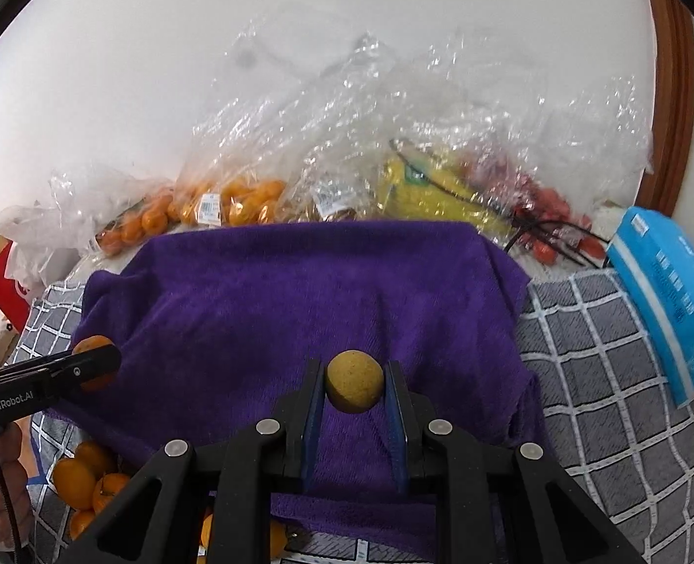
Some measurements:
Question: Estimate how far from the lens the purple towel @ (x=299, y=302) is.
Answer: 9.0 in

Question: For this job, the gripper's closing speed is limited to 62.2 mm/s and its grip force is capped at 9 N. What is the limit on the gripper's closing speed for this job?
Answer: 62.2 mm/s

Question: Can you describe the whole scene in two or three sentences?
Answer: A dark gripper holds a round yellow-brown object in front of a purple cloth spread over grey checked fabric. Clear plastic bags, some with orange fruit inside, sit against a pale wall at the back. More orange fruit lies at the lower left, where another dark tool holds an orange-coloured item.

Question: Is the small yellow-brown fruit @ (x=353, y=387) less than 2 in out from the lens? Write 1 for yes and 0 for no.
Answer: 0

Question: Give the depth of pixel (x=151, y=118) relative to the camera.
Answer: 13.5 in

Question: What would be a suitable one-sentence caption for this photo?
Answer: A gripper holds a round yellow-brown object above a purple cloth, with bagged fruit behind.

